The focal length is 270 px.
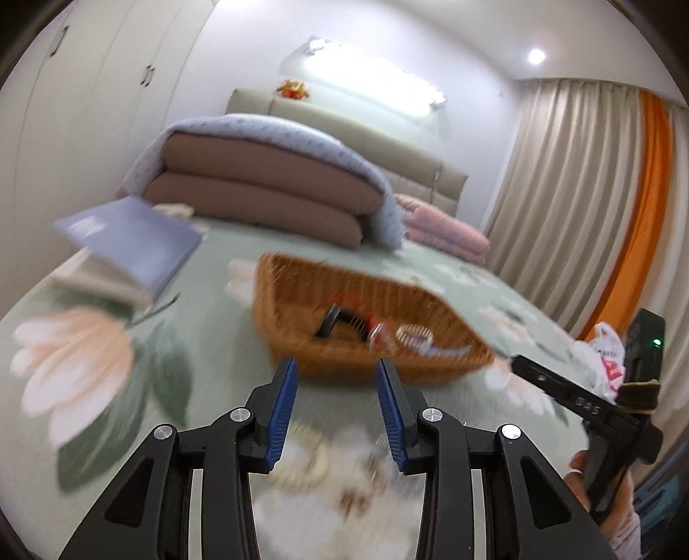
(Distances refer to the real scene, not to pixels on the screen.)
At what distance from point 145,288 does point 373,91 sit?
6.780 feet

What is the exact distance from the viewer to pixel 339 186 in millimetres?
679

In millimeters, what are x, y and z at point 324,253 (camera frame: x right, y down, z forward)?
(-35, -102, 644)

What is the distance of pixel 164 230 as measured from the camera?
0.36 meters

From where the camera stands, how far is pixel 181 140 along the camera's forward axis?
48.1 cm

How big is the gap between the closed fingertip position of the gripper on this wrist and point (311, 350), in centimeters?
6.8

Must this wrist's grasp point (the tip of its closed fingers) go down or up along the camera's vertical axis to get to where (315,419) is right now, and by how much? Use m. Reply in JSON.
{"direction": "down", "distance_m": 0.073}

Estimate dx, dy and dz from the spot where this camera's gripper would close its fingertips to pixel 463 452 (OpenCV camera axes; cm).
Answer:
(3.4, 0.9, -7.2)

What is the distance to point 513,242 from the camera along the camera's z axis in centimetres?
185.2

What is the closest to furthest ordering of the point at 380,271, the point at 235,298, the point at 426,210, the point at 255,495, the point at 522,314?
the point at 255,495 < the point at 235,298 < the point at 380,271 < the point at 522,314 < the point at 426,210

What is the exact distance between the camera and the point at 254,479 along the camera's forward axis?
5.63 inches

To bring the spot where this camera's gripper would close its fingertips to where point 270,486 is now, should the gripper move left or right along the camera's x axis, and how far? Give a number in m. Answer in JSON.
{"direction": "left", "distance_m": 0.047}

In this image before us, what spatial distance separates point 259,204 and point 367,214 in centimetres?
34.1

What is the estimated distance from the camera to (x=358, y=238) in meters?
0.75

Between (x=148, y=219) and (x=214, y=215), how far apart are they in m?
0.25

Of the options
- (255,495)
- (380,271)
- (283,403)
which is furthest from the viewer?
(380,271)

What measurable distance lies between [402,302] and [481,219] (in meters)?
2.33

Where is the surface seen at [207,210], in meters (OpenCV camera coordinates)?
(-0.327, -0.209, 0.579)

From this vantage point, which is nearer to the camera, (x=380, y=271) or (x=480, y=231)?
(x=380, y=271)

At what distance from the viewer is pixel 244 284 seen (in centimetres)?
37.6

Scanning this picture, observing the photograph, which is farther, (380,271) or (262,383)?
(380,271)

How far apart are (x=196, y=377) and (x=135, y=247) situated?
0.686 ft

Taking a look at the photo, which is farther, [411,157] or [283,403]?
[411,157]

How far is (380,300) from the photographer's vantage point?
0.40m

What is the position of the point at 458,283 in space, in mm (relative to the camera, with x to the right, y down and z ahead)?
(416, -40, 866)

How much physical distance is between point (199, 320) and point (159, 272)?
0.09 meters

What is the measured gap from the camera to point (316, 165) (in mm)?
642
